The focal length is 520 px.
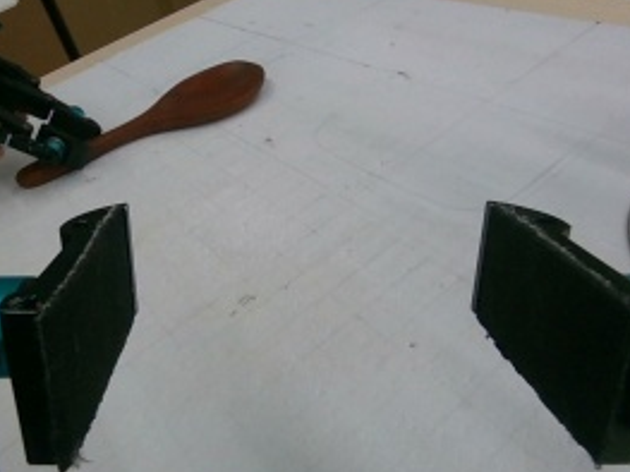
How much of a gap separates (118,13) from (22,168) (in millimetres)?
1742

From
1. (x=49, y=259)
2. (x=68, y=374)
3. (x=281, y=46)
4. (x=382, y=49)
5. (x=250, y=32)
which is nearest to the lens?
(x=68, y=374)

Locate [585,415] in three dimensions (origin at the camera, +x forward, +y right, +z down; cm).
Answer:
(8.0, 3.8, 2.6)

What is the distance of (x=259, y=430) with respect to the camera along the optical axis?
0.21 m

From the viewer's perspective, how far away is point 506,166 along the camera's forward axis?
0.997 feet

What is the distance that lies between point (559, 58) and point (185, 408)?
0.34 m

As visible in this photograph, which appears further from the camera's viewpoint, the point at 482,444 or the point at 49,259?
the point at 49,259

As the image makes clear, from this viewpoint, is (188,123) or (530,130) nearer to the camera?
(530,130)

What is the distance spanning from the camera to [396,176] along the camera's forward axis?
1.033ft

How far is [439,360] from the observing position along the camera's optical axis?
0.22m

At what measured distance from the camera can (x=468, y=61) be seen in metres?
0.40

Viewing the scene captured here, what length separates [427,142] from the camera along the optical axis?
33.3 centimetres

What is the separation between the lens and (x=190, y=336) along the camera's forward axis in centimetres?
25.1

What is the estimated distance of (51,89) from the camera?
1.713 feet

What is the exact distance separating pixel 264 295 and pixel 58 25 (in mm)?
1924

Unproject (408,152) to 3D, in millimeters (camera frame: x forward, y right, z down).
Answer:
(330, 57, -52)

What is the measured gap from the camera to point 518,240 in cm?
9.5

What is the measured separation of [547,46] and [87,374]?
0.41 metres

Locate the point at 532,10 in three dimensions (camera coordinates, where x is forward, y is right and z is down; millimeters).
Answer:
(483, 193, -202)

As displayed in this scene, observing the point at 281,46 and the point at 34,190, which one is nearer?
the point at 34,190

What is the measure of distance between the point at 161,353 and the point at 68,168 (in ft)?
0.69

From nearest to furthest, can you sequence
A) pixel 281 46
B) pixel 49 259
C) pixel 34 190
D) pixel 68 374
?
pixel 68 374 < pixel 49 259 < pixel 34 190 < pixel 281 46
